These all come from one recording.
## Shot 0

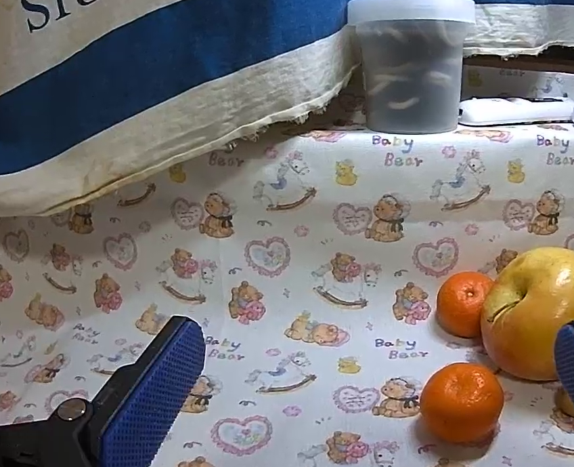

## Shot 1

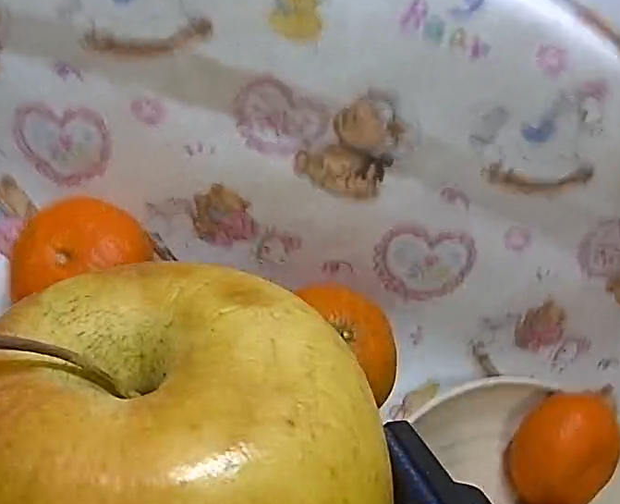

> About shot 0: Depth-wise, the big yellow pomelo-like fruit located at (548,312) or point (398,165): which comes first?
The big yellow pomelo-like fruit located at (548,312).
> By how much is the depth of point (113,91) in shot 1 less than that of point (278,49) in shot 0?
93 mm.
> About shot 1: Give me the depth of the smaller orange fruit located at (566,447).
180 mm.
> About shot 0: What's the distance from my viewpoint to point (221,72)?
261 mm.
